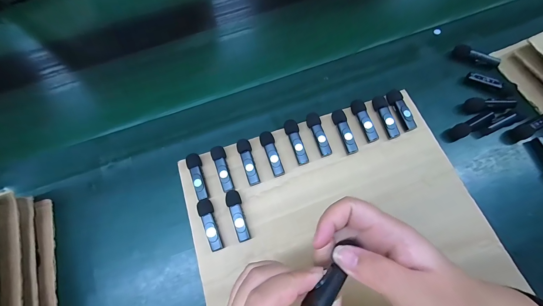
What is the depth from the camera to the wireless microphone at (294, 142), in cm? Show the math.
Edges: (288, 119), (303, 164)
True size across the view ≈ 6.6 cm
Size in pixels = √((303 - 288)² + (164 - 119)²) = 47 px
Focal length ≈ 240 px
Distance = focal length × true size / size in pixels = 240 × 6.6 / 47 = 33.7 cm
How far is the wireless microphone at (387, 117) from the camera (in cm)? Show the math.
Edges: (376, 96), (396, 137)
True size across the view ≈ 6.4 cm
Size in pixels = √((396 - 376)² + (137 - 96)²) = 46 px
Distance = focal length × true size / size in pixels = 240 × 6.4 / 46 = 33.4 cm
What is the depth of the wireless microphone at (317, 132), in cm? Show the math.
Edges: (310, 113), (326, 156)
True size across the view ≈ 6.4 cm
Size in pixels = √((326 - 310)² + (156 - 113)²) = 46 px
Distance = focal length × true size / size in pixels = 240 × 6.4 / 46 = 33.4 cm
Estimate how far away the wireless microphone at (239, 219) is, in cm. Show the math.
Edges: (231, 190), (243, 241)
True size across the view ≈ 6.7 cm
Size in pixels = √((243 - 231)² + (241 - 190)²) = 52 px
Distance = focal length × true size / size in pixels = 240 × 6.7 / 52 = 30.9 cm
